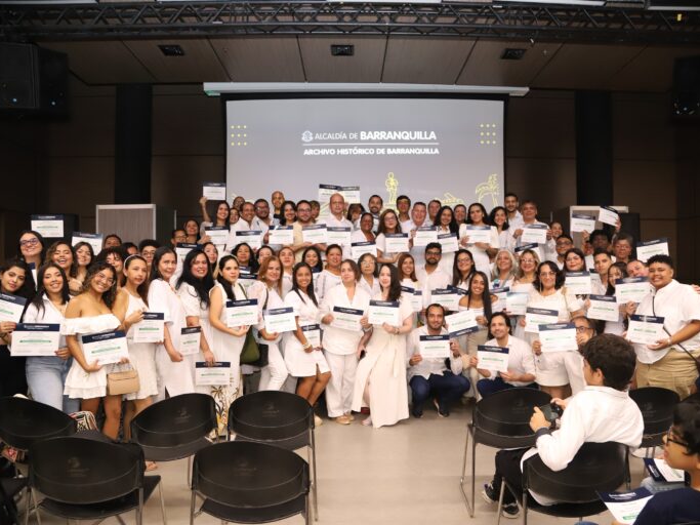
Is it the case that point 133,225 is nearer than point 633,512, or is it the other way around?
point 633,512

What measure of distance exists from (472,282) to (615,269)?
1.34m

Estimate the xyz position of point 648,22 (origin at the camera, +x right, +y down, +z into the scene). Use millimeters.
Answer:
(3629, -2924, 7217)

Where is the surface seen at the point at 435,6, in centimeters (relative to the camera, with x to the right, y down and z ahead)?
(102, -306, 714)

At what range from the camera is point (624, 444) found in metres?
2.62

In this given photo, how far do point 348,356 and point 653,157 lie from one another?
322 inches

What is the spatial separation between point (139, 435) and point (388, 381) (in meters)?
2.76

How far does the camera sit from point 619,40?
7316 mm

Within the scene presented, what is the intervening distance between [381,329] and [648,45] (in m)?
5.35

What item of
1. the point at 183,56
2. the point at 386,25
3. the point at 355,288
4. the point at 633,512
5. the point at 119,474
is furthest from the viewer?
the point at 183,56

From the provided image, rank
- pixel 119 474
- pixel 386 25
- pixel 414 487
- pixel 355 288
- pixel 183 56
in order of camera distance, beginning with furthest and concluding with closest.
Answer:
pixel 183 56
pixel 386 25
pixel 355 288
pixel 414 487
pixel 119 474

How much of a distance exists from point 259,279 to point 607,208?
13.9ft

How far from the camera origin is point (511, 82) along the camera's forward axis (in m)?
9.46

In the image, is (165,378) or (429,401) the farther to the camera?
(429,401)

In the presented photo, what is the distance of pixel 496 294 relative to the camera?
601 cm

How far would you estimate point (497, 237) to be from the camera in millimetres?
7254

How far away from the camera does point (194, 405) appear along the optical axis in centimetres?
354

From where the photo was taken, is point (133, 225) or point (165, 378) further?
point (133, 225)

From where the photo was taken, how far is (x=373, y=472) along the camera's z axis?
4.39m

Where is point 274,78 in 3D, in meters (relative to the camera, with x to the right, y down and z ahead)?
(-1.17, -2.84, 9.26)

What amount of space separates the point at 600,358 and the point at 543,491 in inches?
26.3

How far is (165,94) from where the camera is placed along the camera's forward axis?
10.8m

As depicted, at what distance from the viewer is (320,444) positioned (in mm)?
5107
